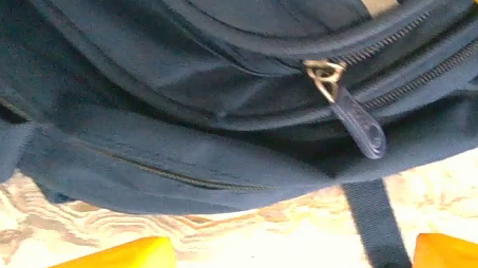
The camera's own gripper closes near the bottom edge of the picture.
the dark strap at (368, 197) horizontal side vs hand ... right
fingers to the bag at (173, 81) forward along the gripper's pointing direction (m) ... 0.080
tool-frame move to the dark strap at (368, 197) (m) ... 0.045 right, 0.080 down and 0.123 forward
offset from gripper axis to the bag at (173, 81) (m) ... 0.046 left and 0.009 up
